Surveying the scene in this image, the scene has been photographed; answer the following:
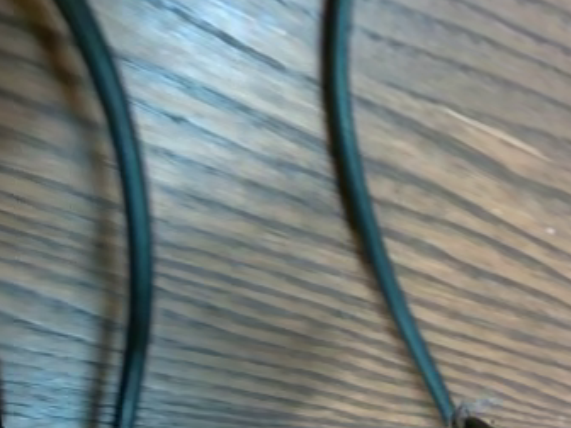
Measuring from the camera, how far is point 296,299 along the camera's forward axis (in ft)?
0.374

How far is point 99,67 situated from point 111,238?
29 millimetres

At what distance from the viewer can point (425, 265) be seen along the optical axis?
0.125m

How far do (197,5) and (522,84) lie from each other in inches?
2.79

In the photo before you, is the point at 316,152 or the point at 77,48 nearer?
the point at 77,48

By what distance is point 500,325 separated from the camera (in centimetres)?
14.2

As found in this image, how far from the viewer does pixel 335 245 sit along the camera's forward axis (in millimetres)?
114

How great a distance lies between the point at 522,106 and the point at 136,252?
8.6 cm

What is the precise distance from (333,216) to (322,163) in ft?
0.037

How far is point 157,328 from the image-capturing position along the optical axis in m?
0.103

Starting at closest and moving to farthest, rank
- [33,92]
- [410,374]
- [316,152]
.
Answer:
1. [33,92]
2. [316,152]
3. [410,374]

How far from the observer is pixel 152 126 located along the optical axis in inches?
3.60

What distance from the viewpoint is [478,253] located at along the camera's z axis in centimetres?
13.1

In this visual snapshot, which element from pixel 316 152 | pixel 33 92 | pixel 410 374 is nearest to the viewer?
pixel 33 92

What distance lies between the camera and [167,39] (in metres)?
0.088

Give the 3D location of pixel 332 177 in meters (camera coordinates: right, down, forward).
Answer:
(0.009, -0.007, 0.109)

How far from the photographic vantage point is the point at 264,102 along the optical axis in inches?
3.88

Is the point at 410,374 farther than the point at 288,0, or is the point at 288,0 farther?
the point at 410,374

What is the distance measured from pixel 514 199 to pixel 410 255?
1.12 inches

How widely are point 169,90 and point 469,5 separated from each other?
60 mm

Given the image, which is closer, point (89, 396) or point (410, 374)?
point (89, 396)

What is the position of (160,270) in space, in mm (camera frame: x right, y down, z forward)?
(-23, 10, 100)

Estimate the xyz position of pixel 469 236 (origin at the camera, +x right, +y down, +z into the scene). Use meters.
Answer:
(0.041, 0.005, 0.128)
